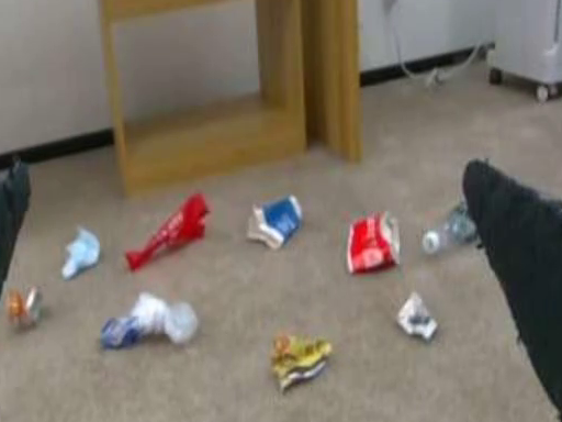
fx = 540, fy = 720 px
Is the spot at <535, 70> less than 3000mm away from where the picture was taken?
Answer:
Yep
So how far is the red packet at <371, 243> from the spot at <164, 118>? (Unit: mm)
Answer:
About 977mm.
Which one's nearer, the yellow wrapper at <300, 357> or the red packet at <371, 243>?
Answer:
Pretty sure it's the yellow wrapper.
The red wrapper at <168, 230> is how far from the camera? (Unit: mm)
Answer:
The camera is 1211mm from the red wrapper at <168, 230>.
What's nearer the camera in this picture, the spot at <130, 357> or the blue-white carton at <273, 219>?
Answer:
Looks like the spot at <130, 357>.
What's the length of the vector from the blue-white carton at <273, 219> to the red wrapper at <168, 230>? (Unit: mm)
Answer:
Somewhere around 247mm.
